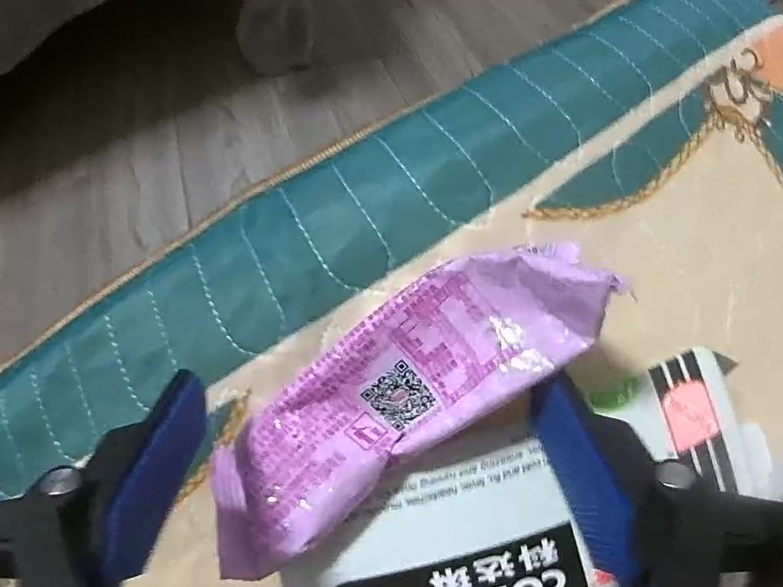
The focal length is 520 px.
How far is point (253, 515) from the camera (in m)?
0.105
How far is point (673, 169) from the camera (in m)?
0.152
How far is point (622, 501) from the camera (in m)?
0.066
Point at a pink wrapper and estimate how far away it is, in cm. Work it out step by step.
Location: (478, 329)
Edge pixels: (351, 330), (433, 445)
Size in pixels = √((433 − 351)² + (445 − 330)²) = 141 px
Actual size ≈ 3.2 cm
Depth = focal length × actual size ÷ size in pixels = 520 × 3.2 ÷ 141 = 11.8 cm
